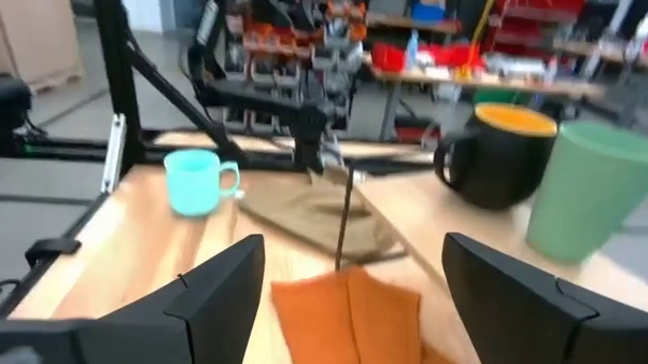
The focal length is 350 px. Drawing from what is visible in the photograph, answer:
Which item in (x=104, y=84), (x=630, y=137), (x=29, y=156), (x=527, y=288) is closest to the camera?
(x=527, y=288)

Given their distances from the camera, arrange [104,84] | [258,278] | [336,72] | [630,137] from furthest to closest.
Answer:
[104,84] → [336,72] → [630,137] → [258,278]

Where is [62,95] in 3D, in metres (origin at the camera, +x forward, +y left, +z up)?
(3.295, 2.522, 0.836)

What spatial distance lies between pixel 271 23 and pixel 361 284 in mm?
444

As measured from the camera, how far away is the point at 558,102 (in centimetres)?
408.2

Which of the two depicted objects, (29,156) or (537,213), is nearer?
(537,213)

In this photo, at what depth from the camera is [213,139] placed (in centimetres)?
70.3

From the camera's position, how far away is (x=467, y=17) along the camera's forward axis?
413.2 centimetres

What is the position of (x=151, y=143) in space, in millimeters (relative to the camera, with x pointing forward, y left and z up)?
(763, 384, 85)

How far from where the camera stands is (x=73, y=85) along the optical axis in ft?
11.725

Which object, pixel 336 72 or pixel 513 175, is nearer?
pixel 513 175

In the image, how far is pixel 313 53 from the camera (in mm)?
2164

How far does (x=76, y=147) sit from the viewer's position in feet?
2.335

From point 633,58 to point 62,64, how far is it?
5.287 metres

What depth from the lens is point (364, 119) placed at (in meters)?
3.545

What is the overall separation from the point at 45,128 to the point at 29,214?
1.172m

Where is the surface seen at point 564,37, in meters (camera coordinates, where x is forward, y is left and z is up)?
(3.907, -2.684, 1.616)

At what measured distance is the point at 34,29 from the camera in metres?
3.129

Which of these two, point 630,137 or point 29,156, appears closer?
point 630,137

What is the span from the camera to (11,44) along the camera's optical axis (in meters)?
2.887

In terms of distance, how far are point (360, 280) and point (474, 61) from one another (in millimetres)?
2467

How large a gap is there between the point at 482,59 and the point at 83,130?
10.181 feet

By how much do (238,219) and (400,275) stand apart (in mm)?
283
